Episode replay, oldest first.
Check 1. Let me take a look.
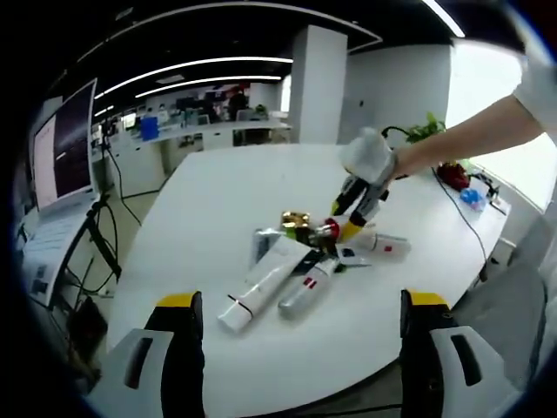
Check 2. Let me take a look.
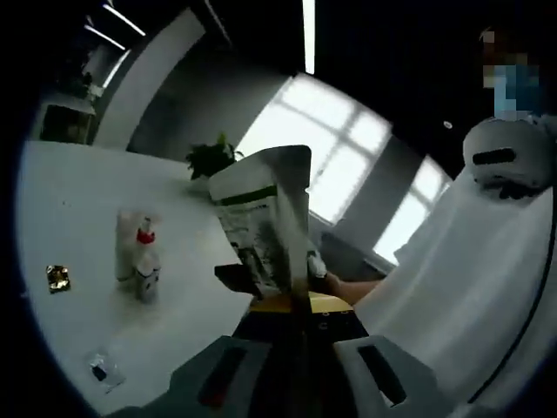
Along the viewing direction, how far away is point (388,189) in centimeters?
231.9 cm
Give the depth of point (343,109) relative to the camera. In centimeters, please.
223.5 cm
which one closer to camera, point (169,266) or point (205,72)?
point (169,266)
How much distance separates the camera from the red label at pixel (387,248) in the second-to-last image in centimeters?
32.2 cm
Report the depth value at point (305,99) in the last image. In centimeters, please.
223.7 cm
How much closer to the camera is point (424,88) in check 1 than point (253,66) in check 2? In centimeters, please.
52.8 cm
